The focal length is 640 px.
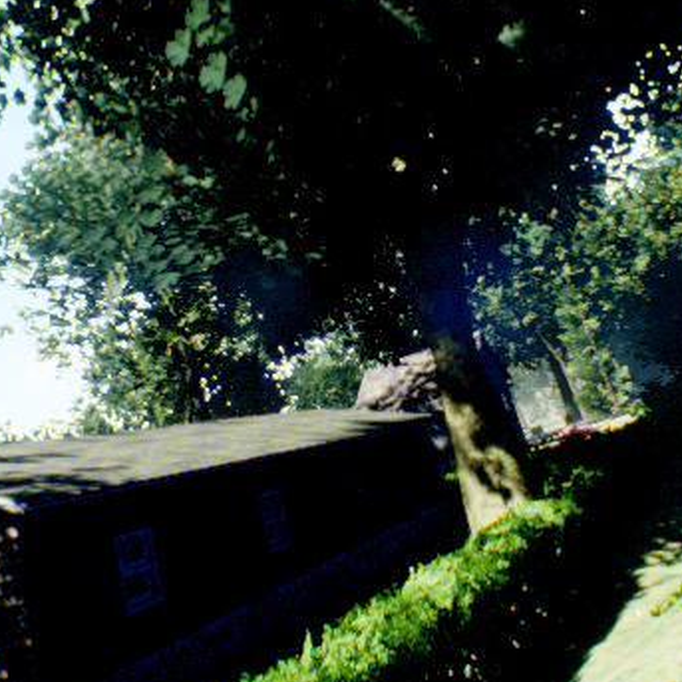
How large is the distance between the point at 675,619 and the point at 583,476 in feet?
32.2

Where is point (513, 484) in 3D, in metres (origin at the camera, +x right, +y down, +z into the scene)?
(4.39, 3.56, 16.20)

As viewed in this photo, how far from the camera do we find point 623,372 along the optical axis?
74.6 meters

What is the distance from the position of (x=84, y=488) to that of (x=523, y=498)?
397 inches

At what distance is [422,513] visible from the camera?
26293 millimetres

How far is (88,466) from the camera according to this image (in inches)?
579

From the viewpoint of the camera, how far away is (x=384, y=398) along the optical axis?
52899 mm

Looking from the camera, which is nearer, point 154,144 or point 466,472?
point 154,144

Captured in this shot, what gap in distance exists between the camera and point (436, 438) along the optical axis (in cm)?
4408

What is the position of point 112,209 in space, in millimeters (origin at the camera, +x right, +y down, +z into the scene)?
(-6256, -3653, 17455)

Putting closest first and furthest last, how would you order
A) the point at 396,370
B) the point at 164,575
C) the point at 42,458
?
the point at 164,575
the point at 42,458
the point at 396,370

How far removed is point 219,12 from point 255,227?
369 centimetres

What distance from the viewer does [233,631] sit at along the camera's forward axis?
15880mm

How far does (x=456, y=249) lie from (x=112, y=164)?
9981 mm

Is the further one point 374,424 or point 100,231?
point 374,424

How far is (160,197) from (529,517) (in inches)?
441

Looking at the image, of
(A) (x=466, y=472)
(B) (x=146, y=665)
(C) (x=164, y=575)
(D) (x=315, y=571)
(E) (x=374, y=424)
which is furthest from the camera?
(E) (x=374, y=424)

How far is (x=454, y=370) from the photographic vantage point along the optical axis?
17265 millimetres

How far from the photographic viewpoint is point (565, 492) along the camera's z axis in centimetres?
1429

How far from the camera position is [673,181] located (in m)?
45.4

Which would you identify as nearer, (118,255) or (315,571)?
(118,255)

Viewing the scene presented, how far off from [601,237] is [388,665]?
164ft

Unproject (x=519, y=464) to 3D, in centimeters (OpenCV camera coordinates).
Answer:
(462, 311, 1646)
